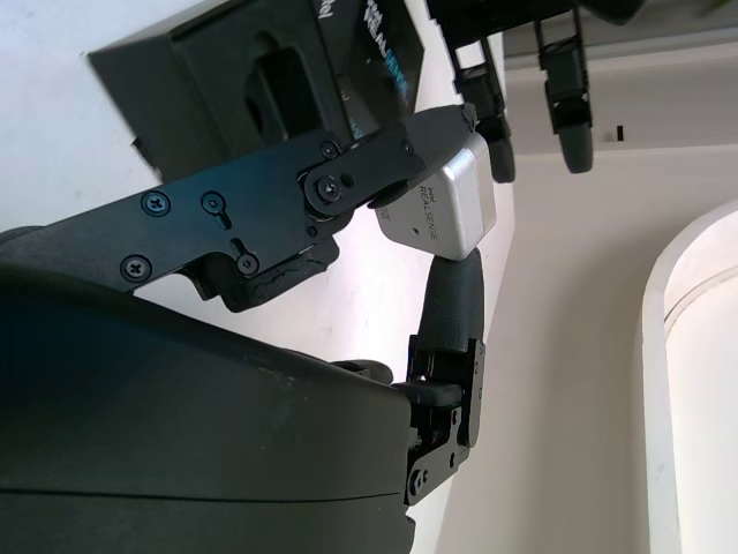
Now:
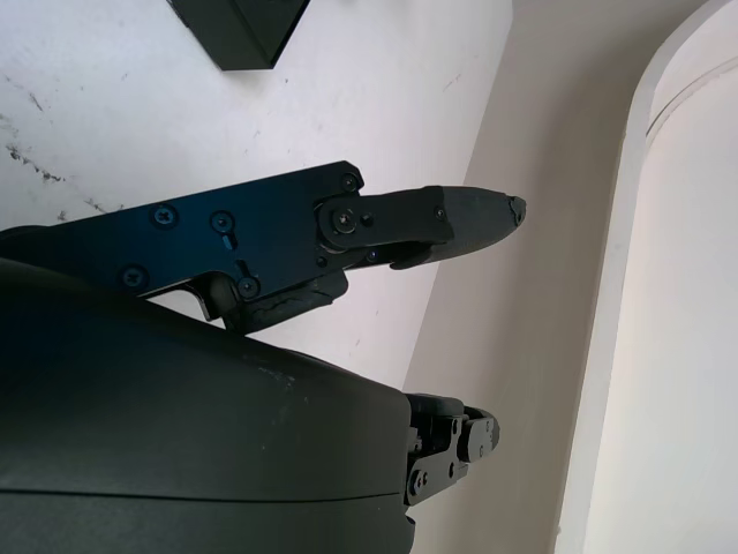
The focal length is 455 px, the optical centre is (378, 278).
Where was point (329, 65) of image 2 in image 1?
[351, 262]
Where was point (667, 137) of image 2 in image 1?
[679, 342]
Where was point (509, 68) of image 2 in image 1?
[511, 268]
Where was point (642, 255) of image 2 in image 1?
[683, 474]
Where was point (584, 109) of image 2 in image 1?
[589, 309]
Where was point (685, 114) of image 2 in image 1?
[693, 320]
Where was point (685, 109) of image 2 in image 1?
[691, 314]
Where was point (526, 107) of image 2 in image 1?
[531, 305]
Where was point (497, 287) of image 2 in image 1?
[517, 508]
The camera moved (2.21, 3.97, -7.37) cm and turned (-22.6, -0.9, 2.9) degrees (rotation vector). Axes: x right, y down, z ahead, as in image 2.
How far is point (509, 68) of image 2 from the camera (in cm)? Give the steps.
Same point in image 1: (511, 268)
Lens distortion: small
Corrected for the turn = (511, 268) rotated by (22.6, 0.9, -2.9) degrees = (527, 68)
Shift in x = 527 - 509 = 18 px
Pixels from centre = 527 - 378 = 149 px
Depth = (focal length · move right - pixels from centre · move ahead) / shift = (455 · 2.21 - 149 · (-7.37)) / 18 = (1005.55 - (-1098.13)) / 18 = 2103.68 / 18 = 116.9 cm
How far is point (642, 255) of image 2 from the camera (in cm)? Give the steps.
Same point in image 1: (683, 474)
Lens distortion: small
Corrected for the turn = (683, 474) rotated by (22.6, 0.9, -2.9) degrees = (674, 270)
Shift in x = 674 - 642 = 32 px
Pixels from centre = 674 - 378 = 296 px
Depth = (focal length · move right - pixels from centre · move ahead) / shift = (455 · 2.21 - 296 · (-7.37)) / 32 = (1005.55 - (-2181.52)) / 32 = 3187.07 / 32 = 99.6 cm
